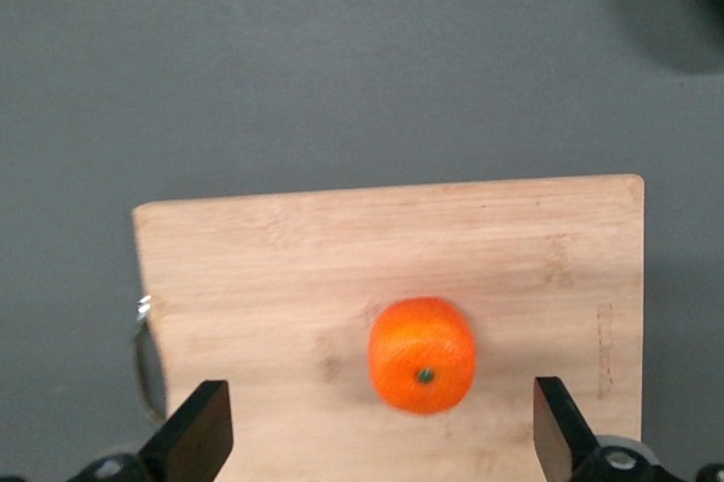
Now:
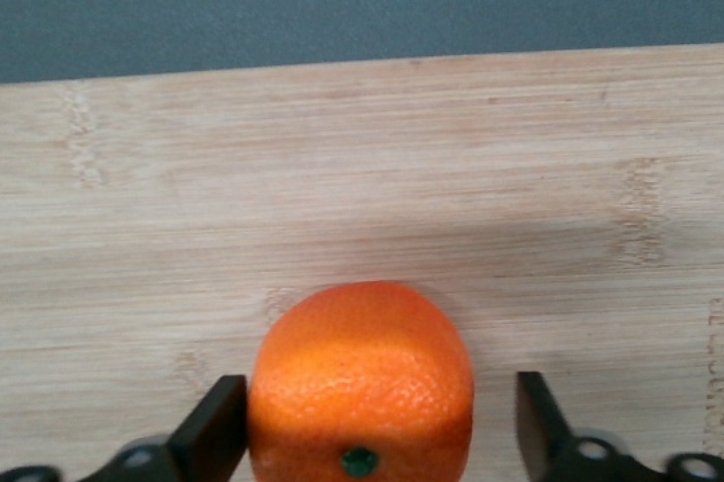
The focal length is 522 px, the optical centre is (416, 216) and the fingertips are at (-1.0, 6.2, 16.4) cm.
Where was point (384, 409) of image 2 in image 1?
[437, 352]
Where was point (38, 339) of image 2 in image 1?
[243, 329]
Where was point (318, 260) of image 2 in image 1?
[393, 286]
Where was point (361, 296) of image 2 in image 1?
[420, 304]
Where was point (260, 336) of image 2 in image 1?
[363, 326]
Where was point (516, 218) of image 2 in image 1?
[495, 264]
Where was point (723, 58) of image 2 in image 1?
[596, 185]
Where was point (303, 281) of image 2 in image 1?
[386, 297]
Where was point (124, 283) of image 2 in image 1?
[291, 299]
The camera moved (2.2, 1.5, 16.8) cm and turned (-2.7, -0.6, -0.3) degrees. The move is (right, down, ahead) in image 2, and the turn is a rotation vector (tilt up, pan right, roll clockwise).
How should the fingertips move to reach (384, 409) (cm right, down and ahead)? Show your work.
In image 1: (437, 352)
Lens distortion: small
Corrected for the turn = (437, 352) rotated by (2.7, 0.6, 0.3) degrees = (442, 326)
Parallax in y = 326 - 409 = -83 px
Pixels from centre = 326 - 216 = 110 px
Depth = (focal length * move down - pixels from centre * move ahead) / parallax = (522 * 1.5 - 110 * 16.8) / (-83) = (783 - 1848) / (-83) = -1065 / (-83) = 12.8 cm
Right of the camera = (x - centre x) * depth / focal length = (384 - 416) * 12.8 / 522 = -0.8 cm
Down from the camera = (y - centre y) * depth / focal length = (409 - 216) * 12.8 / 522 = 4.7 cm
From the fingertips = (right, down, depth) - fingertips = (-0.8, 4.7, 12.8) - (-1.0, 6.2, 16.4) = (0.2, -1.5, -3.6) cm
Between the fingers? maybe
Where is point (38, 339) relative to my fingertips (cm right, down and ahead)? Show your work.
In image 1: (243, 329)
Lens distortion: small
Corrected for the turn = (243, 329) rotated by (2.7, 0.6, 0.3) degrees = (250, 302)
Parallax in x = 250 - 38 = 212 px
Pixels from centre = 250 - 416 = -166 px
Depth = (focal length * move right - pixels from centre * move ahead) / parallax = (522 * 2.2 - (-166) * 16.8) / 212 = (1148.4 - (-2788.8)) / 212 = 3937.2 / 212 = 18.6 cm
Right of the camera ≈ -13.7 cm
Down from the camera ≈ 4.5 cm
From the fingertips = (right, down, depth) - fingertips = (-13.7, 4.5, 18.6) - (-1.0, 6.2, 16.4) = (-12.7, -1.7, 2.2) cm
Between the fingers? no
